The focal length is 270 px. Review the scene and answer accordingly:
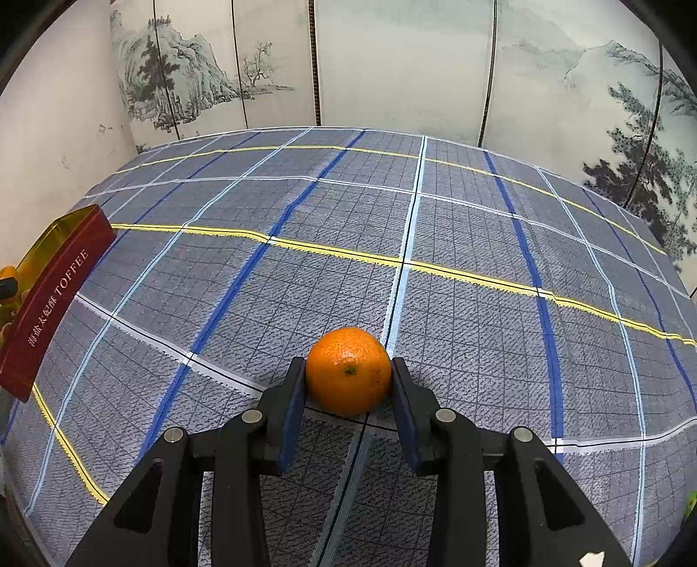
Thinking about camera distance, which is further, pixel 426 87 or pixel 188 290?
pixel 426 87

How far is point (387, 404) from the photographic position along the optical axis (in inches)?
4.67

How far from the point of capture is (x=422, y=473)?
0.209 feet

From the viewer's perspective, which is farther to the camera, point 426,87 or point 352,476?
point 426,87

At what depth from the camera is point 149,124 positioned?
3.311ft

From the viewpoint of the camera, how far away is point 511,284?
166mm

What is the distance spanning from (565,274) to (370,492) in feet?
0.725

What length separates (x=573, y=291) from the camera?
0.523ft

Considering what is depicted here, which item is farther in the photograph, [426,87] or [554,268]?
[426,87]

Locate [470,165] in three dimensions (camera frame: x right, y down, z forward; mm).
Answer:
(169, -179, 307)

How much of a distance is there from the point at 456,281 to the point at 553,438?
118mm

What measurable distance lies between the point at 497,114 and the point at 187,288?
0.800 metres

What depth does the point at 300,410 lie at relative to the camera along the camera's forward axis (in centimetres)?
9.5

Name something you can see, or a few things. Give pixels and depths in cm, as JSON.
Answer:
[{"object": "blue plaid tablecloth", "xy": [458, 227], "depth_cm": 20.9}, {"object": "dimpled mandarin", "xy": [349, 371], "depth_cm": 10.1}]

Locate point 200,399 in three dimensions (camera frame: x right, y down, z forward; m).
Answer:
(-0.077, 0.055, 0.119)

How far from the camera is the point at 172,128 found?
1.027 m

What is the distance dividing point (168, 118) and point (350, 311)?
160.4 cm

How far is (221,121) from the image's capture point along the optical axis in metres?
0.968
